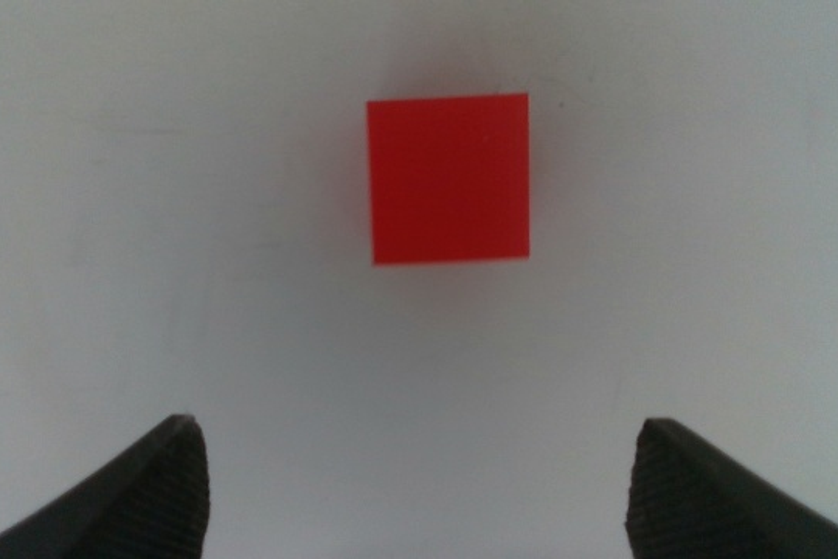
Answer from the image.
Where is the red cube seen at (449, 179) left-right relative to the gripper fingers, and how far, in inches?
0.5in to the right, more or less.
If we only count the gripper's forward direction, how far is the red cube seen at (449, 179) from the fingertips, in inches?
Roughly 4.2in.
